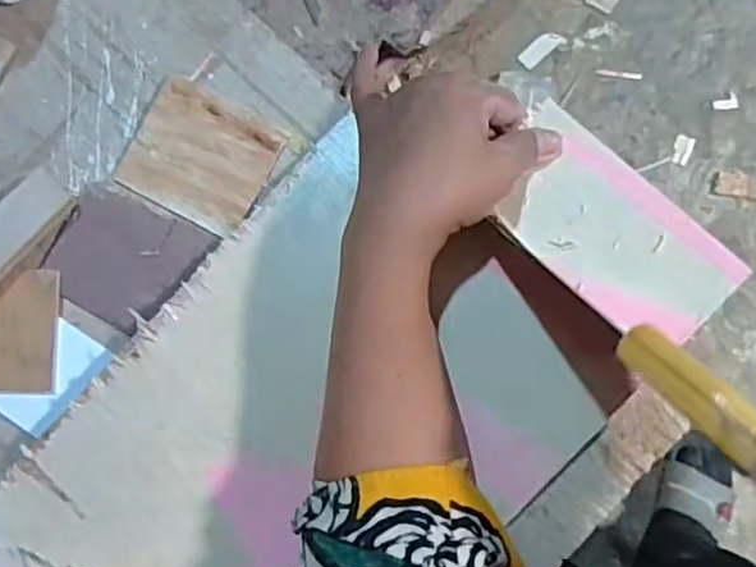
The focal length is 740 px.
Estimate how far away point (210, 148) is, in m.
0.429
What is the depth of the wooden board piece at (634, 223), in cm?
39.5
